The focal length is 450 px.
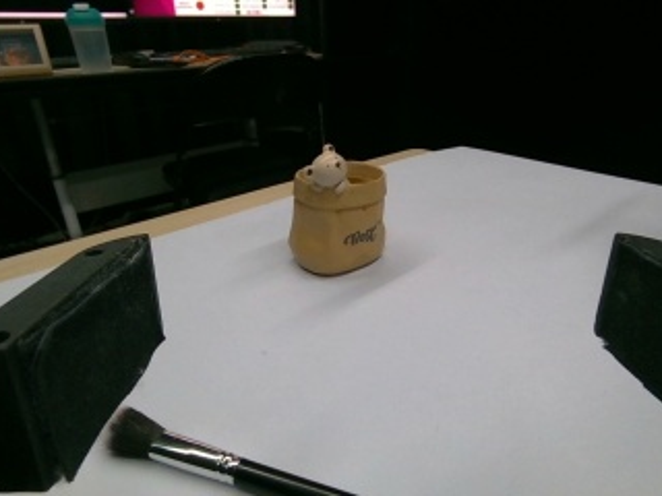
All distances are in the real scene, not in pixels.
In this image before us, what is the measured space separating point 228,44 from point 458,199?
5.744 ft

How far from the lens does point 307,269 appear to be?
0.381m

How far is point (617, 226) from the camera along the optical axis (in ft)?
1.493

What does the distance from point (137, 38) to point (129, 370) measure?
6.467ft

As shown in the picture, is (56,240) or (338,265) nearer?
(338,265)

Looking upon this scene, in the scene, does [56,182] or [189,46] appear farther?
[189,46]

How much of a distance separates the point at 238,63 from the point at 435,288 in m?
0.963

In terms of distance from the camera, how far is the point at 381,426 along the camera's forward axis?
0.761 feet

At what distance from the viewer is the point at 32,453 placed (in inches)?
2.36

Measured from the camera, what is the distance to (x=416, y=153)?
0.805m

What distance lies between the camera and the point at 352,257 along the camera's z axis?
1.220 feet

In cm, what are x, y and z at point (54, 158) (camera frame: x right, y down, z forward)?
(-89.1, -29.1, 147.7)

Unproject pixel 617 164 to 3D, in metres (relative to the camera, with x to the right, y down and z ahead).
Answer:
(0.583, -0.171, 0.887)

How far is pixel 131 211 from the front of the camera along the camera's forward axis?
84.62 inches

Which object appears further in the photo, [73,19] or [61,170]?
[61,170]

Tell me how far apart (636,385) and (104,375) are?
283 millimetres

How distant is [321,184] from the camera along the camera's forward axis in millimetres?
337
